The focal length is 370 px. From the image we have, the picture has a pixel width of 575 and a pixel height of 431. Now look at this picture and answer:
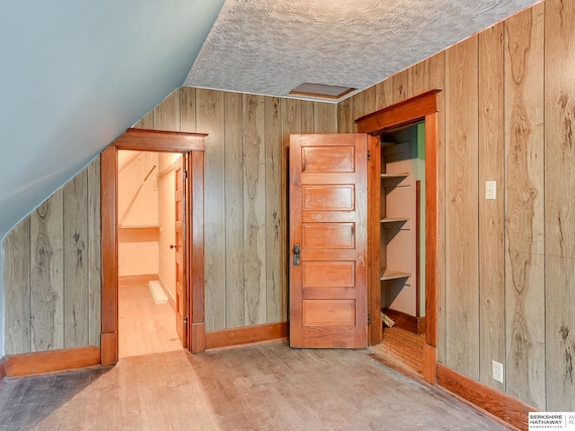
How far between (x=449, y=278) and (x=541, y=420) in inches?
36.5

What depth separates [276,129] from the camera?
3.64 meters

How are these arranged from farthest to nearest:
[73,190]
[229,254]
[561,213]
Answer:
[229,254] > [73,190] > [561,213]

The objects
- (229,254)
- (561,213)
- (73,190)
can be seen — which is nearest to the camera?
(561,213)

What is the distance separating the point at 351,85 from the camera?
3362 mm

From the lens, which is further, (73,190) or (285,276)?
(285,276)

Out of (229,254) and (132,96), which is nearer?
(132,96)

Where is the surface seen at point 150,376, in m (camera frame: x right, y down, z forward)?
(-1.05, 1.23, 2.82)

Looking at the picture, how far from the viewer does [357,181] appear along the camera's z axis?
3.40 metres

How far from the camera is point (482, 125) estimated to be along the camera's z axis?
7.88 feet

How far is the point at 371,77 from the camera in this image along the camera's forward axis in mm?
3164

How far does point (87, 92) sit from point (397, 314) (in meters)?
3.77

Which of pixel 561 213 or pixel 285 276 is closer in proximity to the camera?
pixel 561 213

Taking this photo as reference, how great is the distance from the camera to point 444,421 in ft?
7.40

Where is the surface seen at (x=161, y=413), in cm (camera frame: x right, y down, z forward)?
(-79, 124, 232)

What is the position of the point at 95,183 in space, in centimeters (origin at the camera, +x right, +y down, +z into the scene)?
(-157, -26, 300)

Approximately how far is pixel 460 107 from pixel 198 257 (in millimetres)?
2398

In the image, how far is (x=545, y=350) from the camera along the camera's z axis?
6.78ft

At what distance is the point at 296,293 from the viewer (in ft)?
11.3

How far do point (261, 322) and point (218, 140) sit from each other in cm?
177

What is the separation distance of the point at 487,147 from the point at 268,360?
2319 millimetres

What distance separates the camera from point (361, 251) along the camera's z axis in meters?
3.41

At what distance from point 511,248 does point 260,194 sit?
6.96 ft
